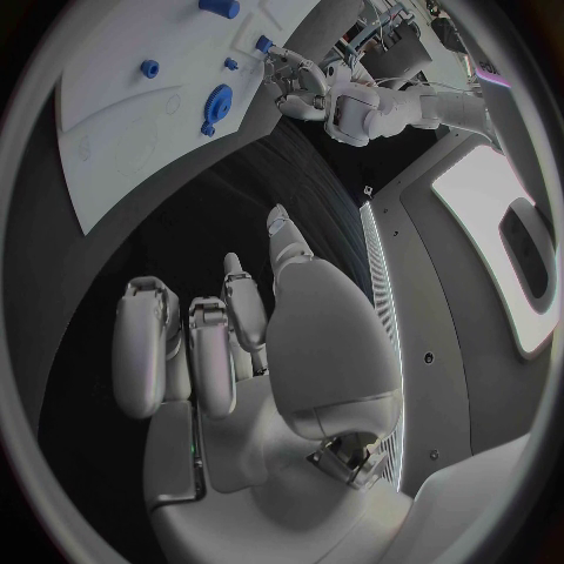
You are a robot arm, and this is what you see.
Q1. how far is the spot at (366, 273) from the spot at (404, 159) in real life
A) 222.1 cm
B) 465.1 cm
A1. A

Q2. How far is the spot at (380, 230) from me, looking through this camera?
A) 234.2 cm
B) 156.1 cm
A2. A

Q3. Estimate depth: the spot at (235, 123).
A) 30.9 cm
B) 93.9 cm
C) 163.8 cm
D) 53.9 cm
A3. A

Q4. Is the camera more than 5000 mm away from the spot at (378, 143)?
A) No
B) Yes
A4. A

